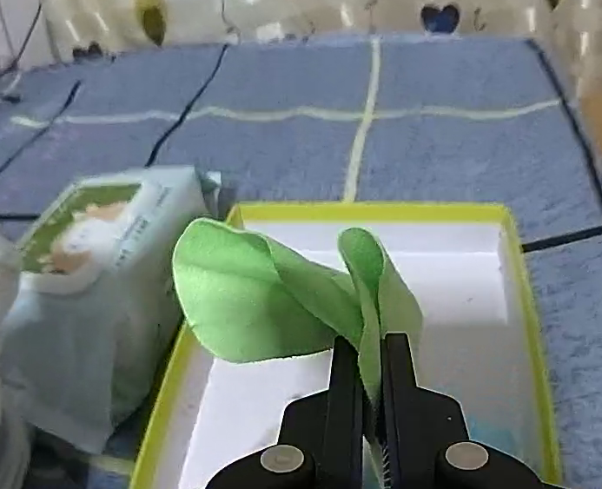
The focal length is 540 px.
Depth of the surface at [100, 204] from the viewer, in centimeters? Somewhere near 26.2 centimeters.
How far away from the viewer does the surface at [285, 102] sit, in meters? Its depth is about 0.457 meters.
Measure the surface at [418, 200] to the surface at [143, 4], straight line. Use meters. I get 0.465 meters.
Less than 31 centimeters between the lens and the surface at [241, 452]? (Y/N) Y
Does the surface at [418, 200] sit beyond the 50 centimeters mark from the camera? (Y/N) N
